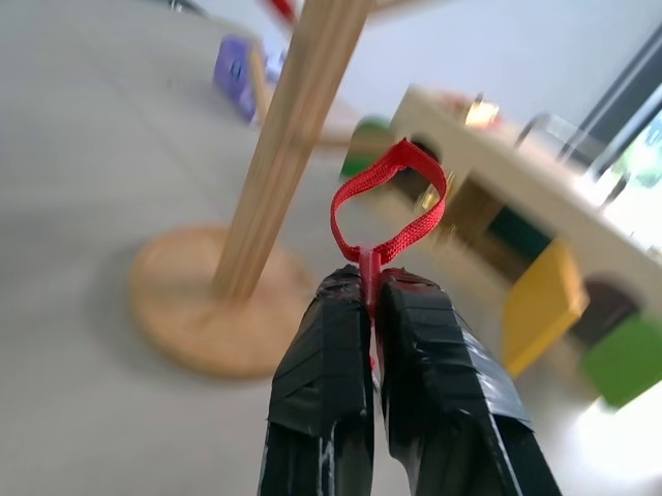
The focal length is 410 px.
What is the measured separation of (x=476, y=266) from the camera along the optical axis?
0.383 m

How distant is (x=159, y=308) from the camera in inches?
9.29

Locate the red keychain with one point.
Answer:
(389,202)

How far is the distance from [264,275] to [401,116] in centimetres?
22.3

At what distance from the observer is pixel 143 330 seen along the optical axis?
23.1 centimetres

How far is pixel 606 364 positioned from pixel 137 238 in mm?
351

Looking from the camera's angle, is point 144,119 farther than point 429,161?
Yes

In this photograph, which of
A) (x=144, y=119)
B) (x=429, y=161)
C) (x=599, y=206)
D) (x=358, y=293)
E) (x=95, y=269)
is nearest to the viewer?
(x=358, y=293)

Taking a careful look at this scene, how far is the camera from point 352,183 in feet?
0.386

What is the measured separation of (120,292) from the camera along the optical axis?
0.244 metres

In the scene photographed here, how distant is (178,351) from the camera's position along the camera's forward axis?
221 millimetres

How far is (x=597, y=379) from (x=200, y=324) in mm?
290

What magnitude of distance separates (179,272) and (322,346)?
218mm

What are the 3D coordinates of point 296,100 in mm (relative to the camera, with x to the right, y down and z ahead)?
(-13, -66, 183)

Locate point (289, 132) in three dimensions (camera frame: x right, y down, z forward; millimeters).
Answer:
(-17, -54, 191)

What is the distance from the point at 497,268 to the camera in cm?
37.7

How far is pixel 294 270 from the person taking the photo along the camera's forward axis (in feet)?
0.995

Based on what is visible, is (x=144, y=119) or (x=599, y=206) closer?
(x=599, y=206)
